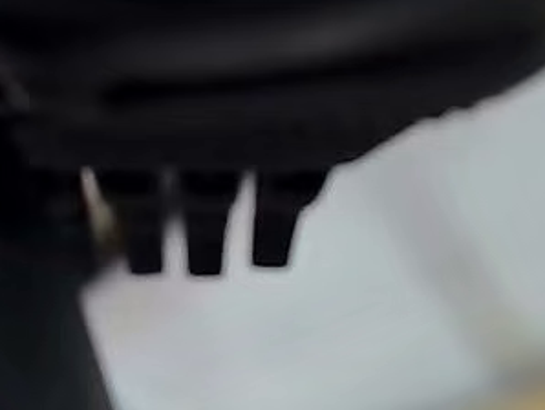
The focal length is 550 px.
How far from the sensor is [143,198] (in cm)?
11.4

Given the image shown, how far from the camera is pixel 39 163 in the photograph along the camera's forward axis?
0.060m

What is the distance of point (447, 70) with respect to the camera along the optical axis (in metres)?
0.058

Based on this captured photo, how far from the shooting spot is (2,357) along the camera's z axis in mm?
57

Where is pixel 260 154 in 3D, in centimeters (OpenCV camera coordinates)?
(-0.2, -0.6, 6.5)

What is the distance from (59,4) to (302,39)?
0.021 meters

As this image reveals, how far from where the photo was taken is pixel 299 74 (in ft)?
0.182

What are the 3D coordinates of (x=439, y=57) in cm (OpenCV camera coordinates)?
(1.5, -1.3, 5.7)

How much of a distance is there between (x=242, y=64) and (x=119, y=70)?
1.1 centimetres

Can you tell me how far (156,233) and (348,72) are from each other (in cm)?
8.4

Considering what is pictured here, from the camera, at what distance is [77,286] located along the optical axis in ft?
0.217

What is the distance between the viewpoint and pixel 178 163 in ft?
0.211

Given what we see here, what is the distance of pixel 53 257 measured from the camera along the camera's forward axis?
6.1 cm

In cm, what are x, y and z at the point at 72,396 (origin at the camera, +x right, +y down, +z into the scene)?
(-2.5, 2.4, 6.4)

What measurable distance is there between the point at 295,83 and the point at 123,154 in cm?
2.0

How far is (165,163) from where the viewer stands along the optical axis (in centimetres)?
6.4

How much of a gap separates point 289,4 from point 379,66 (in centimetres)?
1.1
